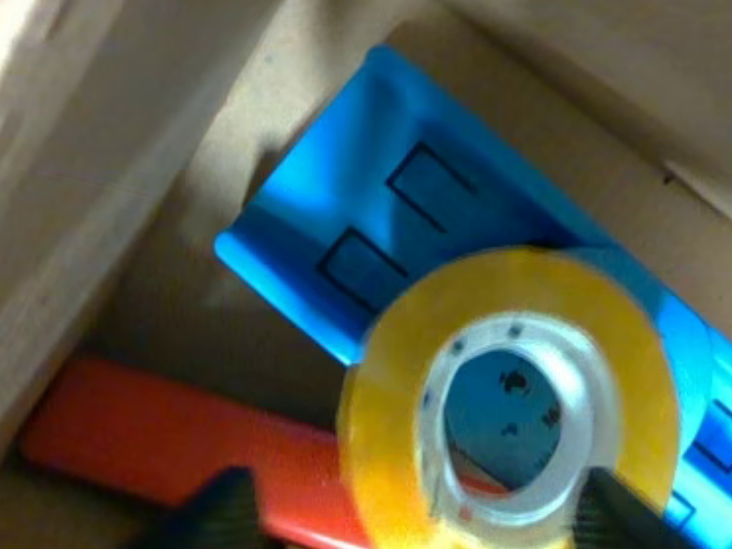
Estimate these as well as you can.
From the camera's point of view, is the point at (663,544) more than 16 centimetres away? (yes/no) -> No.
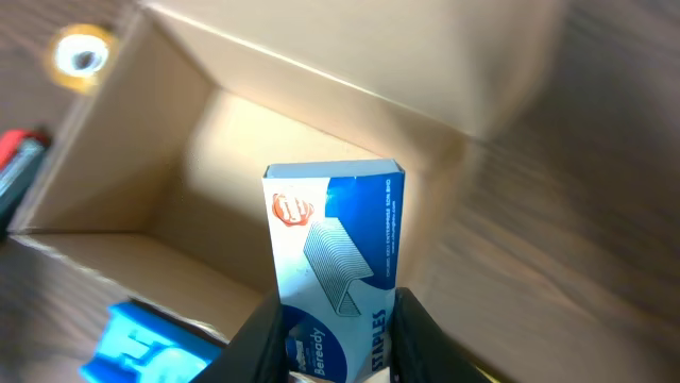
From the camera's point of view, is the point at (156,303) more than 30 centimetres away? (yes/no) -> No.
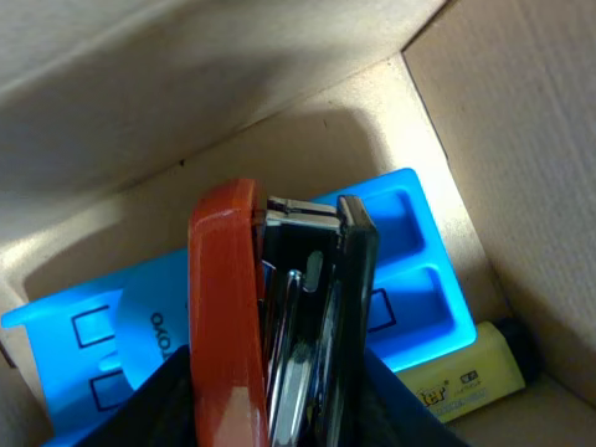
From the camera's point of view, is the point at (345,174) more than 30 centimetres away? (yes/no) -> No.
